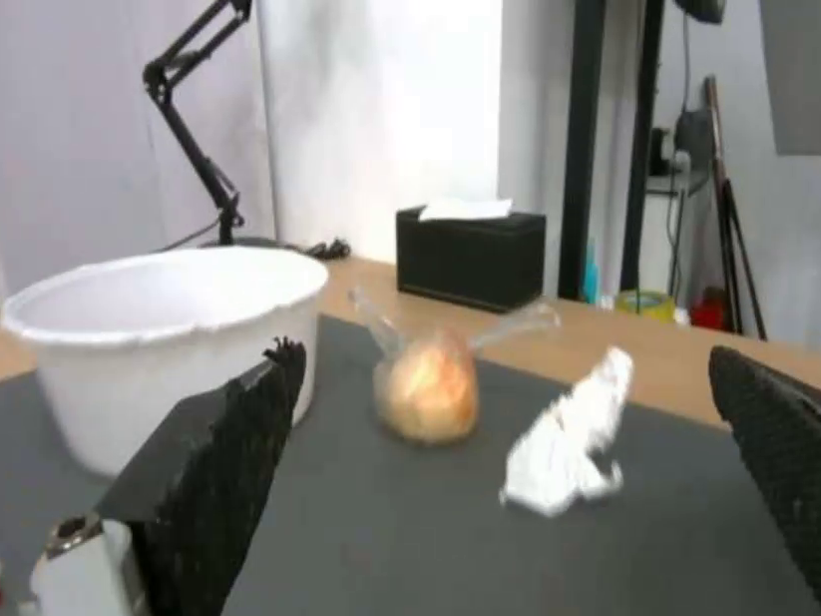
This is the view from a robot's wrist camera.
| the black tissue box size along longest axis | 232 millimetres. |
